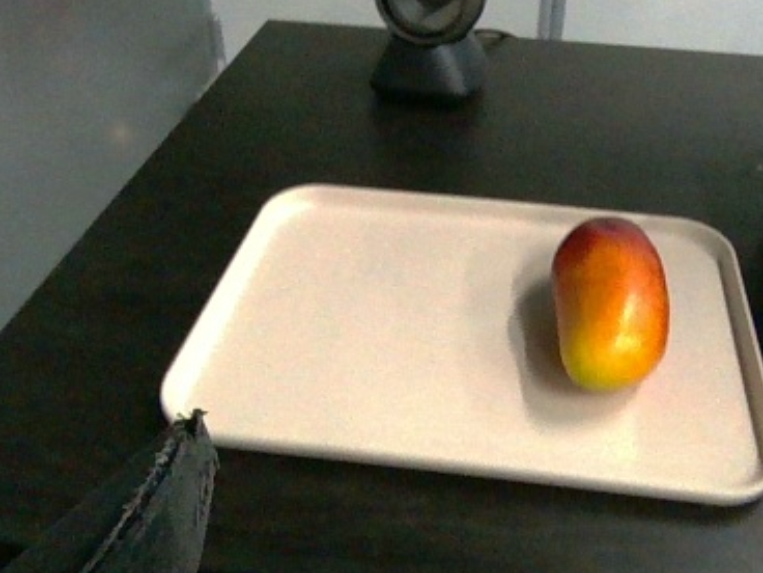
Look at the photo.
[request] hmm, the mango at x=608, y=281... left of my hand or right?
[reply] Right
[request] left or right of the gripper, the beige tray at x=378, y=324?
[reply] Left
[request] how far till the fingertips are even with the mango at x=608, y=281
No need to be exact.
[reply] 27 cm
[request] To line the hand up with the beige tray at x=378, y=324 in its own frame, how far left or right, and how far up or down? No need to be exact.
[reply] Left: 6 cm, down: 21 cm
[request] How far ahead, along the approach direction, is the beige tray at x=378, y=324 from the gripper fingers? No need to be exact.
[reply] 30 cm
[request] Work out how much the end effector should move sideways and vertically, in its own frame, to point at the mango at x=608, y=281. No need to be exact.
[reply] Right: 6 cm, down: 16 cm
